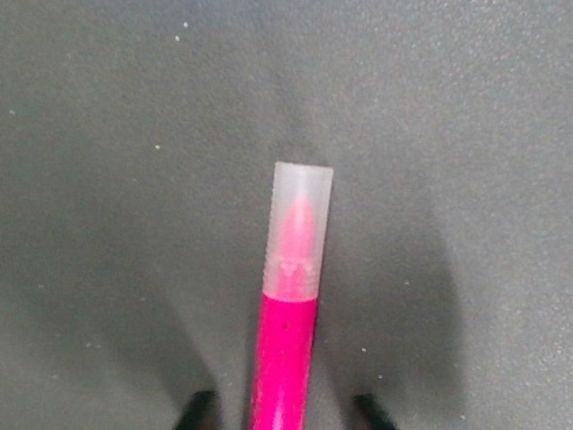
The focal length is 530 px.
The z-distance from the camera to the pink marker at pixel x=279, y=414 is 14 centimeters.
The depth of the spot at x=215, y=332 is 15 centimeters.
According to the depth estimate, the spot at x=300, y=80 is 14 centimeters from the camera.
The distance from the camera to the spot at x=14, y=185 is 16 centimeters.
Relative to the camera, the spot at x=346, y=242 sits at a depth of 14 centimeters.
